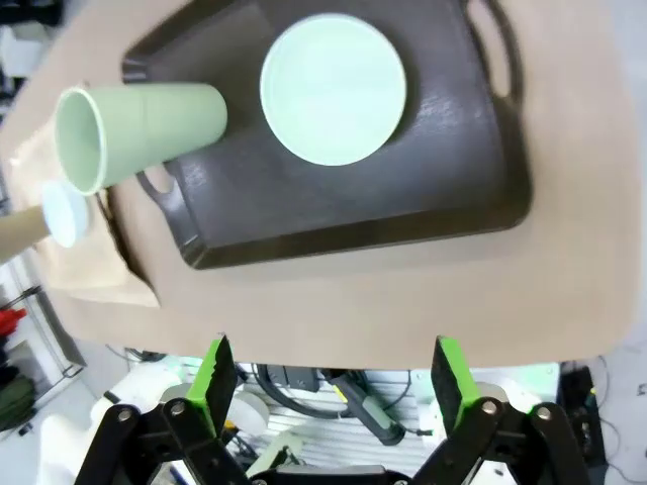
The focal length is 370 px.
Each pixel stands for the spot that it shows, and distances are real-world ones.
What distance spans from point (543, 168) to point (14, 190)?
1.042 meters

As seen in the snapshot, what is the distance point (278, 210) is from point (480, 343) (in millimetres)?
251

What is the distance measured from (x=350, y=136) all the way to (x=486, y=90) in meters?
0.118

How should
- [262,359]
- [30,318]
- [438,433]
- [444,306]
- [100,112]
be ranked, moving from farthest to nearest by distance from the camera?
[30,318] > [438,433] > [262,359] > [444,306] > [100,112]

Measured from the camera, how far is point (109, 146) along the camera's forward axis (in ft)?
0.723

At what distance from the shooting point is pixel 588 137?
235 mm

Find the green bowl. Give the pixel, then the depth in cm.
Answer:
[334, 88], 29.0 cm

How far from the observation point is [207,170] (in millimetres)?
394

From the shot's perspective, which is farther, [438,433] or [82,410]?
[82,410]

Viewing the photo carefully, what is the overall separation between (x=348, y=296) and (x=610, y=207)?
0.904 ft

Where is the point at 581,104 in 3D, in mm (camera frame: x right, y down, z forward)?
(206, -116, 227)

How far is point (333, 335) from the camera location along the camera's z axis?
1.378 ft

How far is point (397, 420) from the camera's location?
25.01 inches

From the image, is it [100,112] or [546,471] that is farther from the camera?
[100,112]

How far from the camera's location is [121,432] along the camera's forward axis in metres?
0.080

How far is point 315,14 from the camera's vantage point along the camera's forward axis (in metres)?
0.281

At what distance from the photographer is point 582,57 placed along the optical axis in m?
0.211

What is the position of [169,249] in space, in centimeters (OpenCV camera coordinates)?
(-21.6, 0.0, 48.1)
